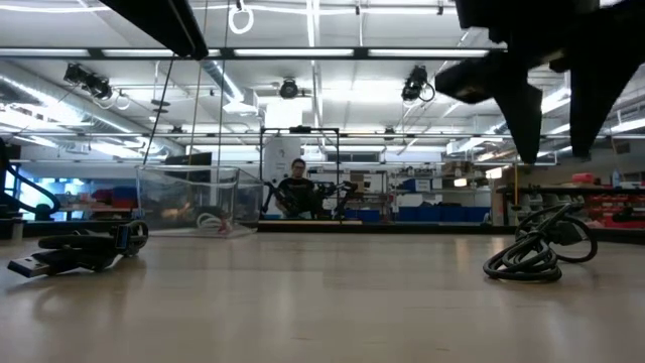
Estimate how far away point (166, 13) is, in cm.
20.0
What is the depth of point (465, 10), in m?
0.22
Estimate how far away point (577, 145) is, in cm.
21.3
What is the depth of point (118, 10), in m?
0.19
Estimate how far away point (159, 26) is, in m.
0.20
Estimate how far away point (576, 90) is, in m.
0.21
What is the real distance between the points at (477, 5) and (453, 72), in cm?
7.6
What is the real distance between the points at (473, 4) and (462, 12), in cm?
0.9
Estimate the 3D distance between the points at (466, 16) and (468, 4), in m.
0.007
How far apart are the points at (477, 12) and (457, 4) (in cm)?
2.0
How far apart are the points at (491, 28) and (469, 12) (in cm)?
4.3
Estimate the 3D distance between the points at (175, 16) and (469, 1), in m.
0.19
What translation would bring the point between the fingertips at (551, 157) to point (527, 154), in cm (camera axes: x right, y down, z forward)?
-0.9, -0.3, 1.2
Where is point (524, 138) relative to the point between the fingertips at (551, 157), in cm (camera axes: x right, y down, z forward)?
-1.1, -1.5, 1.3
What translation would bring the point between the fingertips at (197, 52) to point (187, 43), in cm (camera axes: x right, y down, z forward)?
0.3, 0.3, -2.3
